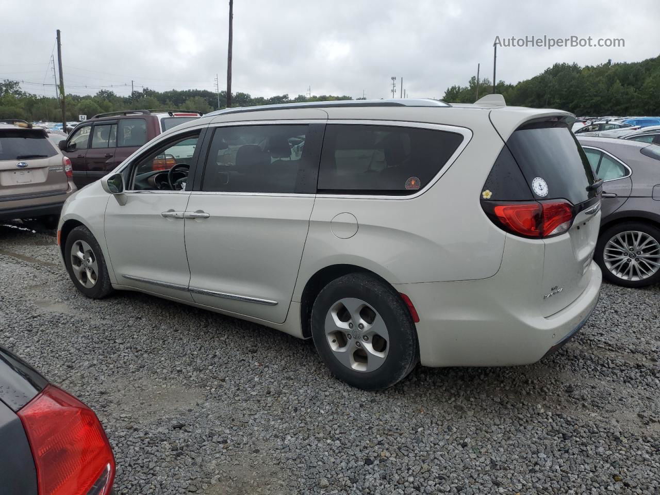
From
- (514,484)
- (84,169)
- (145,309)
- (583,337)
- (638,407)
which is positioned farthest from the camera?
(84,169)

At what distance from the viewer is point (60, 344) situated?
13.6ft

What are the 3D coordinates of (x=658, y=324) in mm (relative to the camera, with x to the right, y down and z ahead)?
(2699, 634, 4469)

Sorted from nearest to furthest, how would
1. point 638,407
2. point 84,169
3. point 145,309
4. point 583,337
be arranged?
point 638,407, point 583,337, point 145,309, point 84,169

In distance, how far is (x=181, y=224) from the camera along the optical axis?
159 inches

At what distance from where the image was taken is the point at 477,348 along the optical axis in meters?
2.93

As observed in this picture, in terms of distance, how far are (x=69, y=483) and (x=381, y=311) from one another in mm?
1924

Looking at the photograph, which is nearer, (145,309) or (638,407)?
(638,407)

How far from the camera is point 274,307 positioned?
362 centimetres

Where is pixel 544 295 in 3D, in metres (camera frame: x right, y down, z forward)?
(1.12, 0.25, 2.83)

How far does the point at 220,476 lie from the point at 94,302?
3007 millimetres

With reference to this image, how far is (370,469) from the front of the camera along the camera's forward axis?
105 inches

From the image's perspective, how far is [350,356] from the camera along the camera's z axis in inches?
131

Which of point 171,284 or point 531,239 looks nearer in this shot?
point 531,239

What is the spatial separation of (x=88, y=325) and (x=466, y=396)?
10.2 ft

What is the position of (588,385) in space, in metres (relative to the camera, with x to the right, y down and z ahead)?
(1.65, 0.88, 3.46)

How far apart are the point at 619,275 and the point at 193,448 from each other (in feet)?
15.1

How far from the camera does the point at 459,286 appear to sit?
2836 mm

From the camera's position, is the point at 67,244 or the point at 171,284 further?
the point at 67,244

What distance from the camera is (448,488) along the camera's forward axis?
8.28 feet

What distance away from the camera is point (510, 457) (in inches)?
108

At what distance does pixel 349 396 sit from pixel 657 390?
1.93 meters

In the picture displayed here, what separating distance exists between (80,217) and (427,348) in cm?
349
